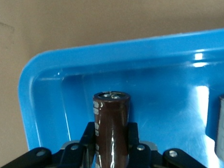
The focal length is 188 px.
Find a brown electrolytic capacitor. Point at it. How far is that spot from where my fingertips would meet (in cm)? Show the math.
Where the fingertips would meet: pixel (112, 139), depth ≈ 16.4 cm
Brown electrolytic capacitor: pixel (111, 134), depth ≈ 13.8 cm
Ahead = object depth - fingertip depth = 13.8 - 16.4 = -2.6 cm
Right of the fingertips ≈ 0.1 cm
Down from the fingertips ≈ -1.4 cm
Total distance = √(ahead² + right² + down²) = √((-2.6)² + 0.1² + (-1.4)²) = 3.0 cm
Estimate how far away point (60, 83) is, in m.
0.173
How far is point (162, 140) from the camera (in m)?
0.167
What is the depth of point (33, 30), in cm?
17.9
